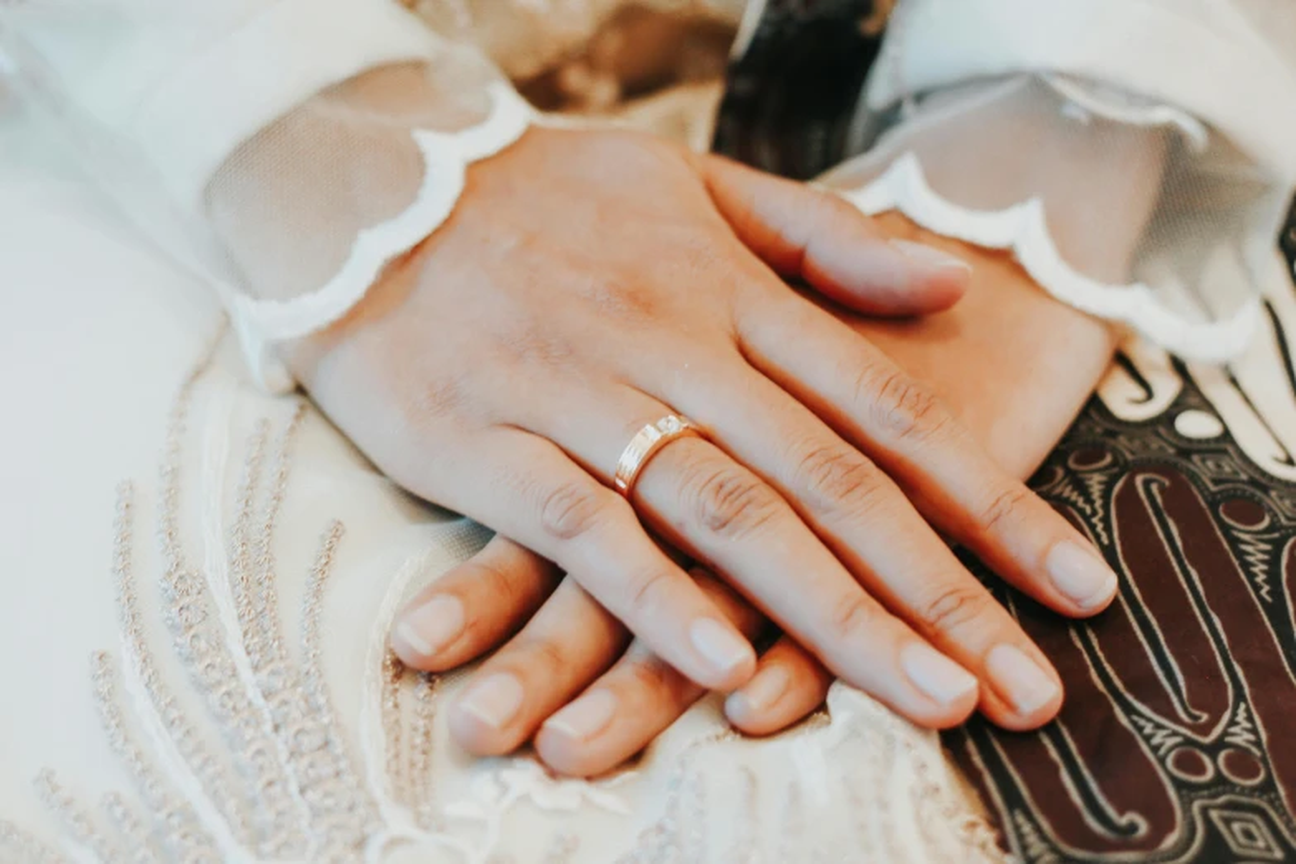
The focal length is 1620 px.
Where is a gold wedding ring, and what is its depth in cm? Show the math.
Pixel: (651, 447)
Endpoints: (616, 479), (687, 417)
Size in pixels = √((687 − 616)² + (479 − 417)²) = 94 px
True size ≈ 2.0 cm
Distance = focal length × true size ÷ size in pixels = 1620 × 2.0 ÷ 94 = 34.5 cm
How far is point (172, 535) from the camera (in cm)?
33.9
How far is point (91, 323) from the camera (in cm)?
37.7
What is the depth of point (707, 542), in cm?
33.5
